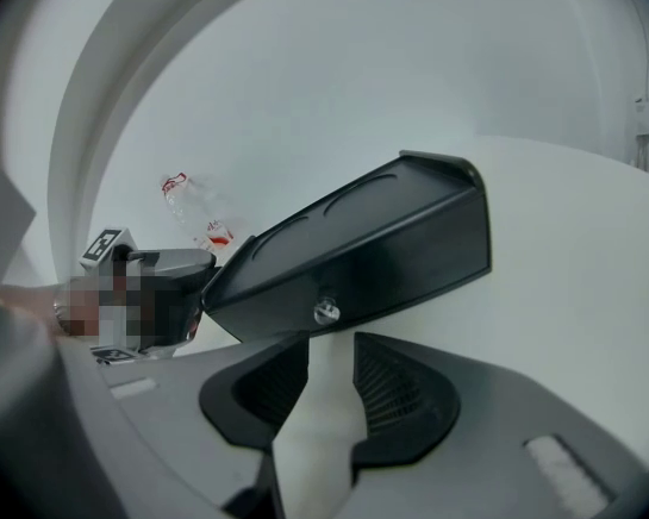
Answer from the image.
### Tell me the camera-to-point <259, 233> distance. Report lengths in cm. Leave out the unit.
46

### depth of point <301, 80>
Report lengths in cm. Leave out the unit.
26

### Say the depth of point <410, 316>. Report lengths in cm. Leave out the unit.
12

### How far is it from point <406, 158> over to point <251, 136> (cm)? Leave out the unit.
33

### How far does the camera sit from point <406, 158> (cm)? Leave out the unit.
16

